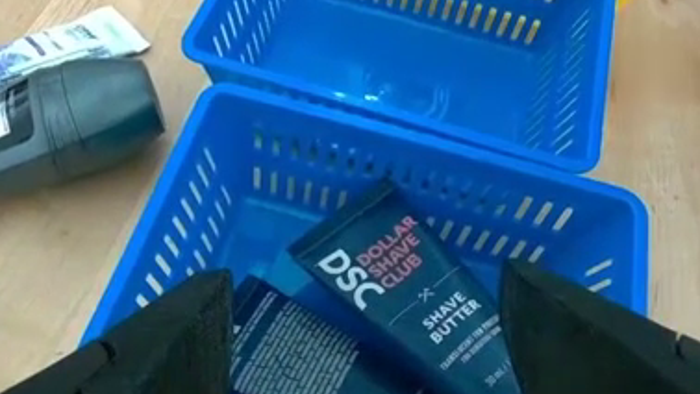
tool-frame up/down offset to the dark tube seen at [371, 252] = Down by 3.7cm
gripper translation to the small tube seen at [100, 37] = Left by 10.9cm / up by 2.0cm / forward by 19.2cm
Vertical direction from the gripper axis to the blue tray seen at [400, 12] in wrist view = Up
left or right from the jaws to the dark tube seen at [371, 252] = Right
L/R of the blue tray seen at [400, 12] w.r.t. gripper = Right
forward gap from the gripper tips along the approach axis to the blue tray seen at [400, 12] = 21.7cm
